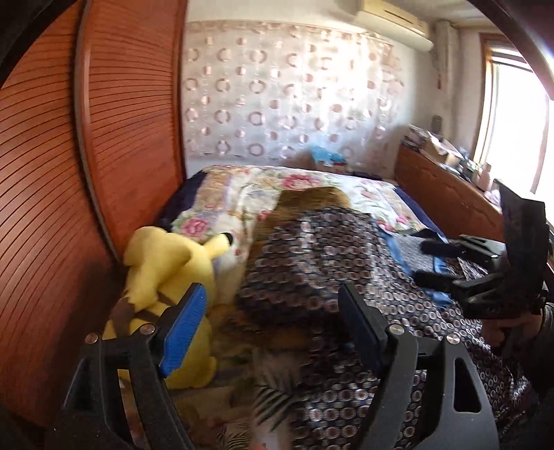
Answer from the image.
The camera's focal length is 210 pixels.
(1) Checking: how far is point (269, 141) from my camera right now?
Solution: 186 cm.
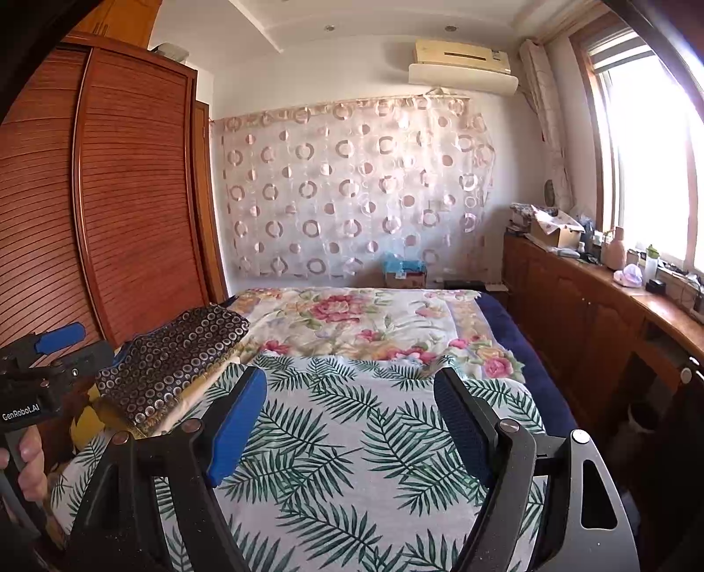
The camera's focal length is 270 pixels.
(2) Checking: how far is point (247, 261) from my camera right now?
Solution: 219 cm.
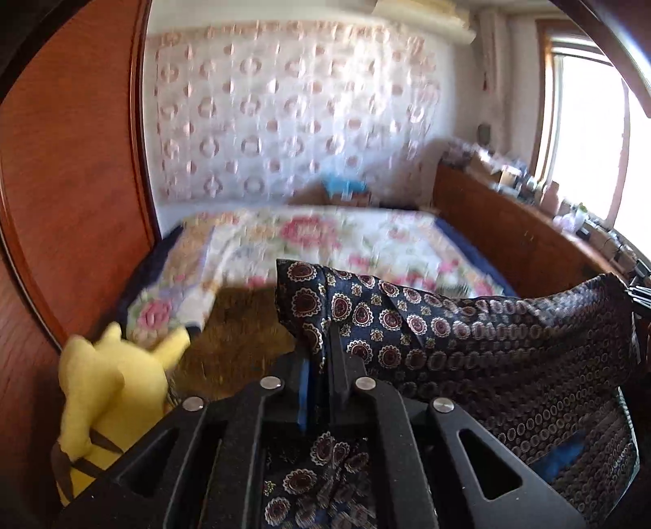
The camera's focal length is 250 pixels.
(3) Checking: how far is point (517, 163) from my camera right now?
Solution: 128 cm.
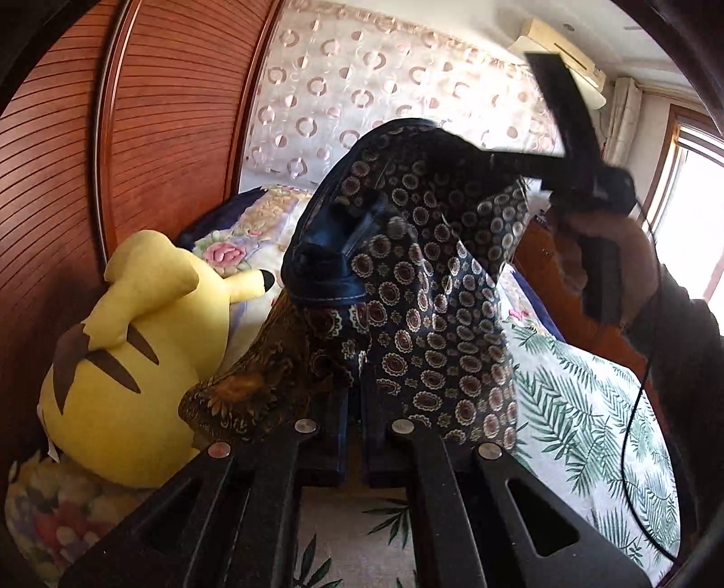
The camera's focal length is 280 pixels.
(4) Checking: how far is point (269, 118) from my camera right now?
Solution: 152 cm.
